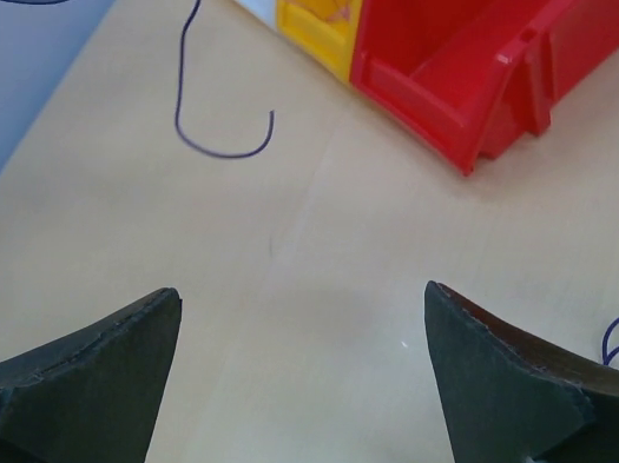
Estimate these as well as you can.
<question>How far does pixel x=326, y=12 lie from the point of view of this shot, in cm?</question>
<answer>40.7 centimeters</answer>
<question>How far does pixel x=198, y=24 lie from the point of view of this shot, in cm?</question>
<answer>54.5 centimeters</answer>
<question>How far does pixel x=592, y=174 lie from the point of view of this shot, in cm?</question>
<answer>25.3 centimeters</answer>
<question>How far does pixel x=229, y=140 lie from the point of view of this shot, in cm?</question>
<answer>41.9 centimeters</answer>
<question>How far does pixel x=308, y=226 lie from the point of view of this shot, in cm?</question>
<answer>33.2 centimeters</answer>
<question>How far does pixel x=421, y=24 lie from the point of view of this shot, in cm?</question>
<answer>32.1 centimeters</answer>
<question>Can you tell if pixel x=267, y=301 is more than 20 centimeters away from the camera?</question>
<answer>yes</answer>
